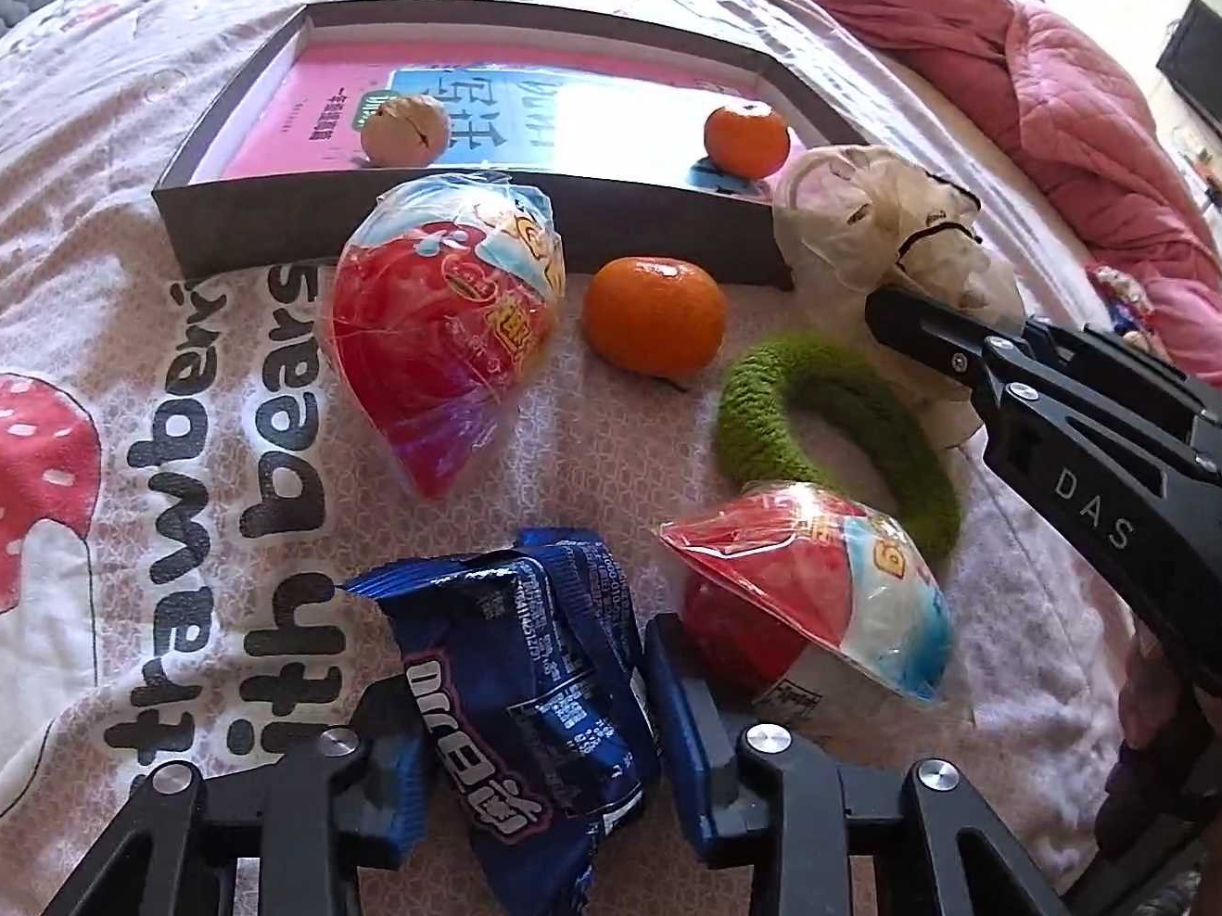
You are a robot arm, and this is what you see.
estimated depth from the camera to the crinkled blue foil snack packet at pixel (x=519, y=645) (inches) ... 3.3
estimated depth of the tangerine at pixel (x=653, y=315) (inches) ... 5.5
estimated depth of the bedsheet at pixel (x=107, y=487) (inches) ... 4.3
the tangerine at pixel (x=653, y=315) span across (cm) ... 3.8
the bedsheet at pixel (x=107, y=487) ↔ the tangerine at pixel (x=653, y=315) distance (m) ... 0.146
